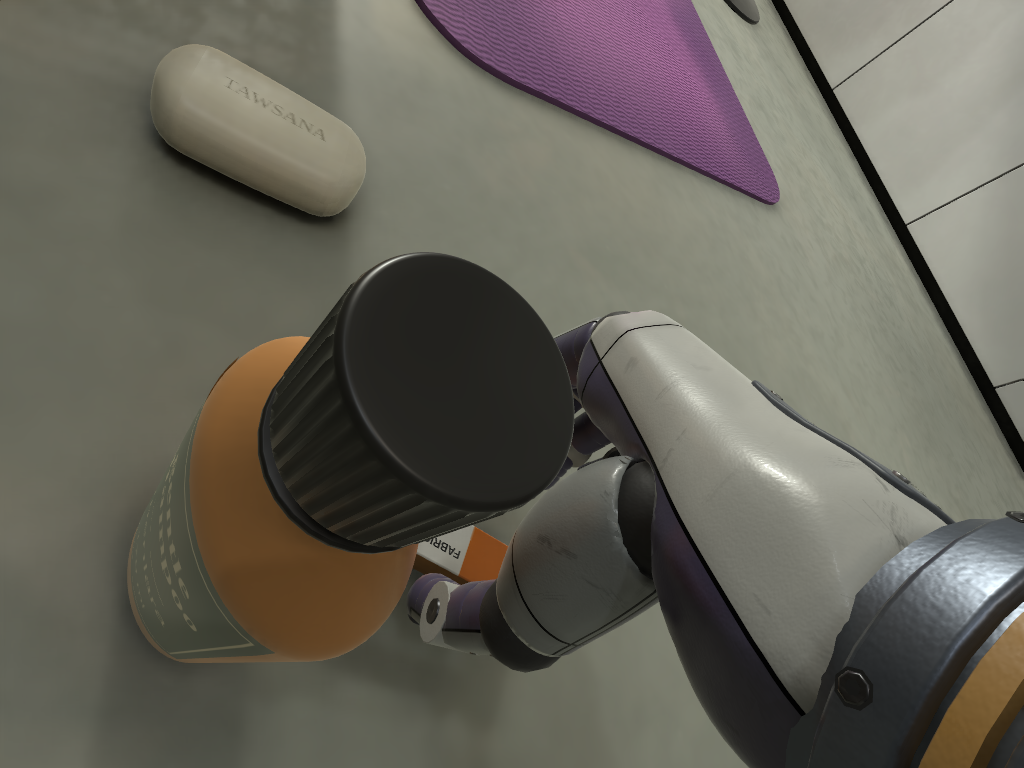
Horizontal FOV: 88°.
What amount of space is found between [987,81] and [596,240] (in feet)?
4.151

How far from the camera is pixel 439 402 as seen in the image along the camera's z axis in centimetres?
5.2

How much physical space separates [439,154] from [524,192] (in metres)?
0.069

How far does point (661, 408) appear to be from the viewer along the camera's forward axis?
0.334 ft

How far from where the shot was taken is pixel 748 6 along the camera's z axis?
3.794 feet

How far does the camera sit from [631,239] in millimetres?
444

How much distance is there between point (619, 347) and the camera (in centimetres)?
12.4

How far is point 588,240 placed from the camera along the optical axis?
1.317ft

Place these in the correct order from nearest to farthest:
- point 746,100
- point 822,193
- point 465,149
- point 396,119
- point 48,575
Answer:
point 48,575 < point 396,119 < point 465,149 < point 746,100 < point 822,193

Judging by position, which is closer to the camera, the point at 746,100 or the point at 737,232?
the point at 737,232

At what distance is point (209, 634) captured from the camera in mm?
95

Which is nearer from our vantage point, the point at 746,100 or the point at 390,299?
the point at 390,299

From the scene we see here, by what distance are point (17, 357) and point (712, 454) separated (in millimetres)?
206

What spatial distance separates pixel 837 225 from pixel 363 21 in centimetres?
88.8

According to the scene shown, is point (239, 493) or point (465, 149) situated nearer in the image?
point (239, 493)

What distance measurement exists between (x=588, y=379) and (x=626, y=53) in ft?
1.969

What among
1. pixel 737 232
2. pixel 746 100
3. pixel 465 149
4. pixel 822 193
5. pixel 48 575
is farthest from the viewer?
pixel 822 193

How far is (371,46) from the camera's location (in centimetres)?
33.2

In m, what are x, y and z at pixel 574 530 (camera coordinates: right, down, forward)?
(0.012, 0.027, 0.099)

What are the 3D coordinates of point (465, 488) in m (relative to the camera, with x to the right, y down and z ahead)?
(-0.004, 0.010, 0.050)

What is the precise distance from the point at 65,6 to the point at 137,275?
12.7 cm

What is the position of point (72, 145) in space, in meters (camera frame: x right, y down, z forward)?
(-0.167, -0.090, 0.201)

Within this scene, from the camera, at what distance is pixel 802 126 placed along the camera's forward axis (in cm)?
106.9
